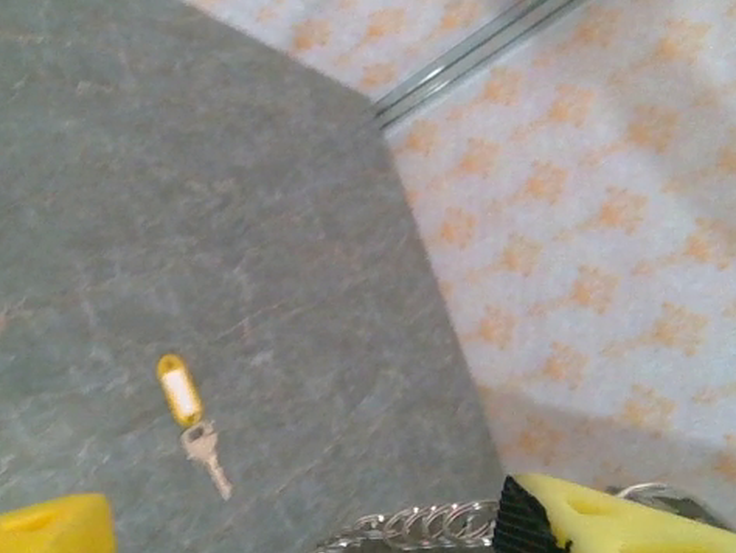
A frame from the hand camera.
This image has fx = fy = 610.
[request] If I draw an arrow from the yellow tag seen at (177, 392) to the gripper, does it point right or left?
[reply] Right.
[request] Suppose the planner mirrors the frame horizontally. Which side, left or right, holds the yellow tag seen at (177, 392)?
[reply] Right.
